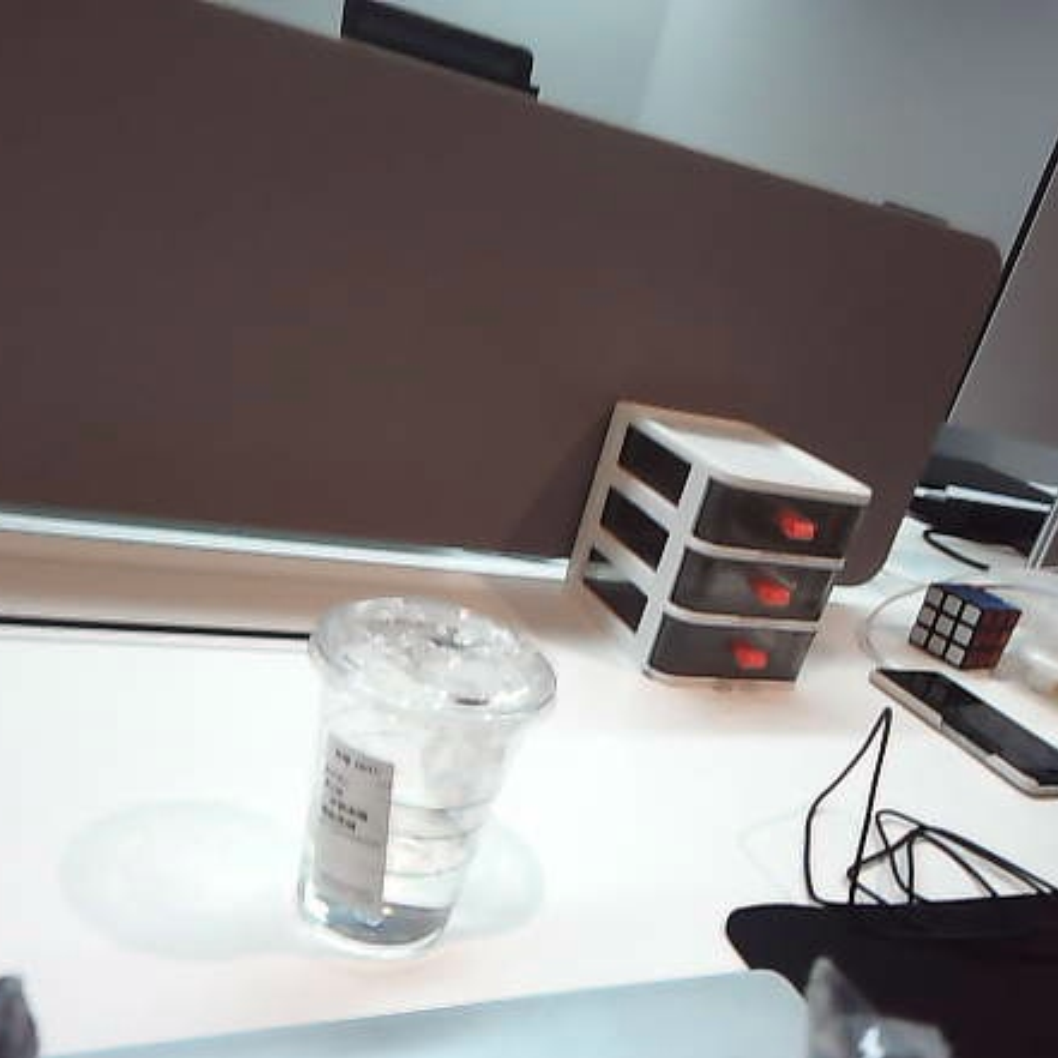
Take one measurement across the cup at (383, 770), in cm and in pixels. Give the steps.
True span ≈ 13.7 cm
Edges: (312, 922), (461, 607)
Apparent span = sqrt((461 - 312)^2 + (922 - 607)^2) = 348 px
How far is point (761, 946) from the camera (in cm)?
48.8
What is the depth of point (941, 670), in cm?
92.5
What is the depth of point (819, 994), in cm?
46.6
